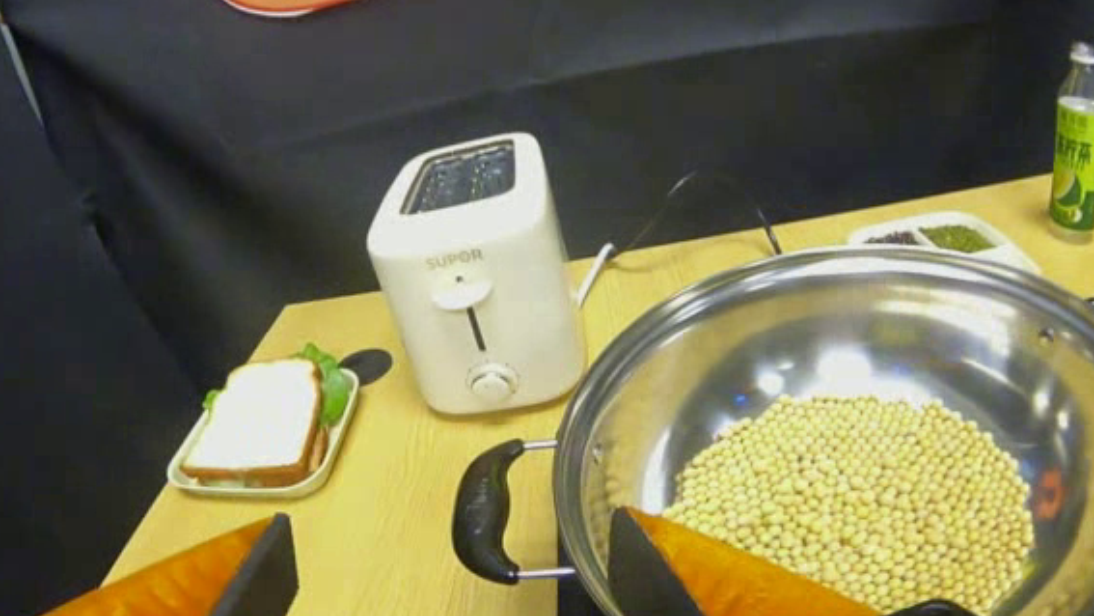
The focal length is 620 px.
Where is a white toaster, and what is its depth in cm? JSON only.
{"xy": [462, 238], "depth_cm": 39.2}
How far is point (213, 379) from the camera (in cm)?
88.8
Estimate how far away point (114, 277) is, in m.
0.739
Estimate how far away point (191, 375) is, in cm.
88.3
